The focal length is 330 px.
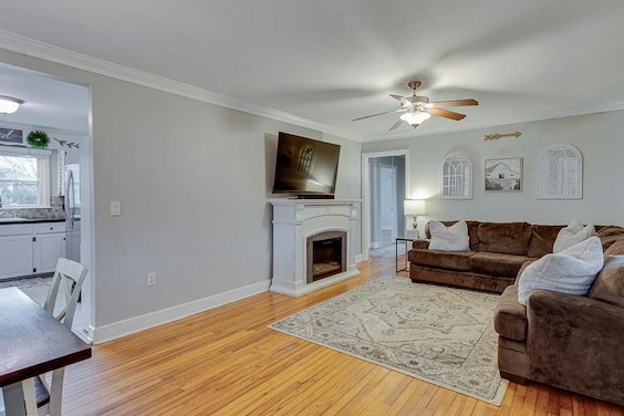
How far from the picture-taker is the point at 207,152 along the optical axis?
12.3ft

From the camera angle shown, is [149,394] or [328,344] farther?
[328,344]

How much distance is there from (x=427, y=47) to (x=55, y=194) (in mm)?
6368

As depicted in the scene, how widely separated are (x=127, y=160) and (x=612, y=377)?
12.9 ft

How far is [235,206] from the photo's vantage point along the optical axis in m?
4.07

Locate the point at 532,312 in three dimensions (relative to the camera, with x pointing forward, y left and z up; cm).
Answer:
(210, -142, -67)

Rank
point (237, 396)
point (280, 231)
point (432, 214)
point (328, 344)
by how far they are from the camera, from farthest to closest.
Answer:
1. point (432, 214)
2. point (280, 231)
3. point (328, 344)
4. point (237, 396)

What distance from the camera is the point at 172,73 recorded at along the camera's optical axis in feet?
10.4

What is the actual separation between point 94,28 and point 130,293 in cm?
221

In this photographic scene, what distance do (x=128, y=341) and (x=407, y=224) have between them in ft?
14.7

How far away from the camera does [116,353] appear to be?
8.84ft

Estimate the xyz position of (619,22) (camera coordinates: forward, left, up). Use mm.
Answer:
(2219, -2102, 1268)

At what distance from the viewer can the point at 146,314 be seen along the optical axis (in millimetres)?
3233

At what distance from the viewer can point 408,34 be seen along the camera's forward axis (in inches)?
94.8

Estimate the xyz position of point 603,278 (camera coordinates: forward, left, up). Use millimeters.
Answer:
(2025, -1821, -438)

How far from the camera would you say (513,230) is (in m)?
4.52

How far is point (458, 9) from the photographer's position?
6.81 feet

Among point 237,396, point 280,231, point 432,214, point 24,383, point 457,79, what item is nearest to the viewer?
point 24,383

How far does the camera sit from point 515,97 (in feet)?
12.8

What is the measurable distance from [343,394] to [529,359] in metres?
1.23

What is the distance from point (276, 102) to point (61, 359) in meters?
3.55

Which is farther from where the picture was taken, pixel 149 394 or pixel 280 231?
pixel 280 231

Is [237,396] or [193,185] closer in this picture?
[237,396]
